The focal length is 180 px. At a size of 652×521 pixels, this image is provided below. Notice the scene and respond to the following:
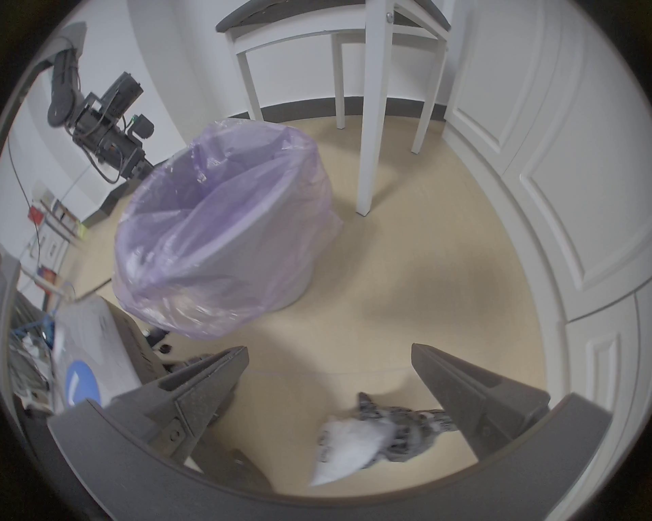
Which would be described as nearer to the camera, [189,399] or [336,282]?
[189,399]

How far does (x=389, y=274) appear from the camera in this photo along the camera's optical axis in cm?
33.4

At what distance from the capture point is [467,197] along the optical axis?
40.7 centimetres

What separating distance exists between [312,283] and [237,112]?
2.979ft

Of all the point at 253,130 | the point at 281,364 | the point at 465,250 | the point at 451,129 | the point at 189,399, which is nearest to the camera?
the point at 189,399

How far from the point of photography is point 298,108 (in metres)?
0.649

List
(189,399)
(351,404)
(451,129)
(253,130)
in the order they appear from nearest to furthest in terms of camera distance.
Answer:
(189,399)
(253,130)
(351,404)
(451,129)

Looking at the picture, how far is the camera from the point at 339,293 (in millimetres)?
327

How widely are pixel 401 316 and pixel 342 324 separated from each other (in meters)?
0.109

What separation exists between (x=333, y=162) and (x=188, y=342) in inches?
23.90

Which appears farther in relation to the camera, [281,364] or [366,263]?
[366,263]

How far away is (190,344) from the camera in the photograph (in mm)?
288

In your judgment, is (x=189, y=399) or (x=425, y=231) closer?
(x=189, y=399)

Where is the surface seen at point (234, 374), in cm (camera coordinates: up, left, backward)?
(-5.7, 4.6, -7.3)

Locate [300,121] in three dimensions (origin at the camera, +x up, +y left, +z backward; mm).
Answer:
(658, 117, -692)

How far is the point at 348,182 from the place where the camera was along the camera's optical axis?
1.492 ft

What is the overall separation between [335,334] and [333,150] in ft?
1.853

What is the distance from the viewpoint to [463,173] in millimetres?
456

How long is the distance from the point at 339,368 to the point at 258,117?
0.587m

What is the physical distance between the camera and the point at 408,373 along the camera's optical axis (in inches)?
9.82

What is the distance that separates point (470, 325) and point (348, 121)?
2.790 ft

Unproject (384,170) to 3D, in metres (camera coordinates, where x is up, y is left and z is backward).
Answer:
(0.269, -0.176, -0.471)

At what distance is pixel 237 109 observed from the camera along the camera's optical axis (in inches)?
24.37
